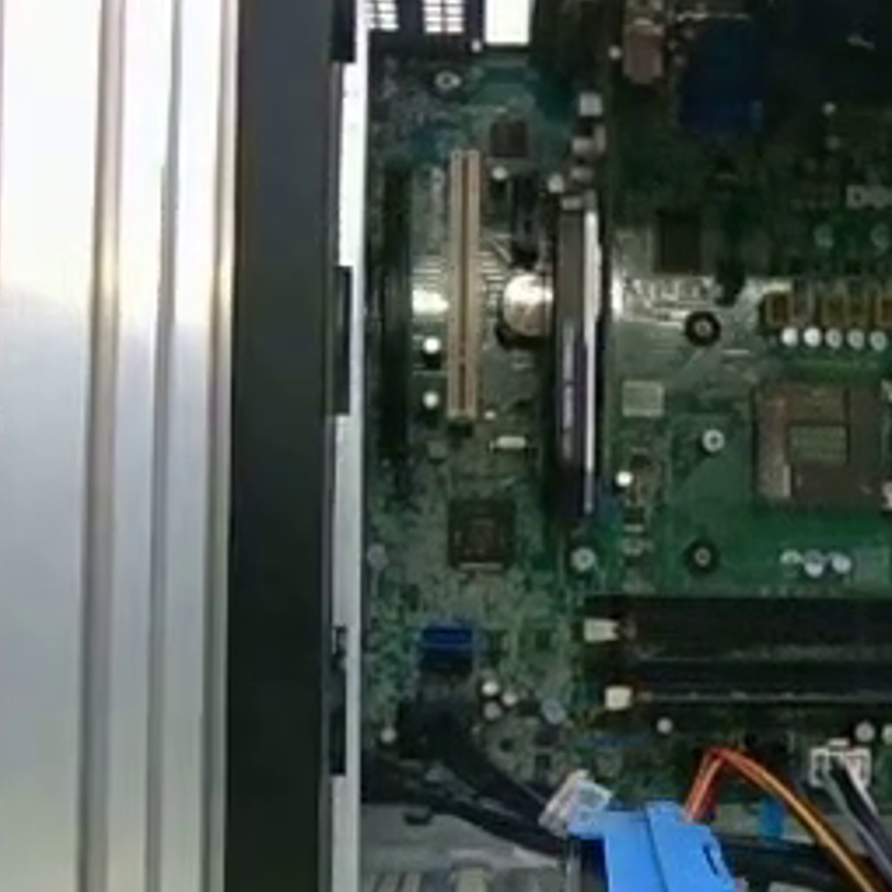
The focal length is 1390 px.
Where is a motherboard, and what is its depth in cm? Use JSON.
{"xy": [739, 411], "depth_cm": 45.6}
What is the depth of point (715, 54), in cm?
43.3
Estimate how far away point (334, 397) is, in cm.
29.1
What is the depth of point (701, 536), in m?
0.453
